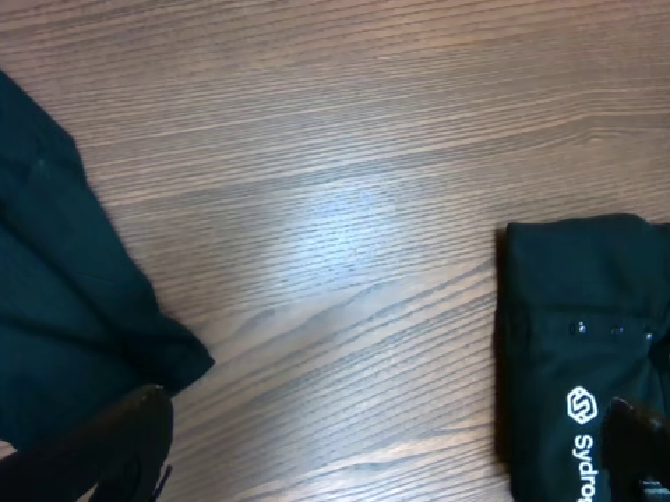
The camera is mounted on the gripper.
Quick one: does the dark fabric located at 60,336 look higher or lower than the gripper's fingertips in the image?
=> Higher
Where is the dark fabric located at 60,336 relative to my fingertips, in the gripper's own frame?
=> Left: 20.3 cm; down: 9.6 cm; forward: 15.4 cm
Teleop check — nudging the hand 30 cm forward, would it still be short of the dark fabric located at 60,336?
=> No
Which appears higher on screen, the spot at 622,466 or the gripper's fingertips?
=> The gripper's fingertips
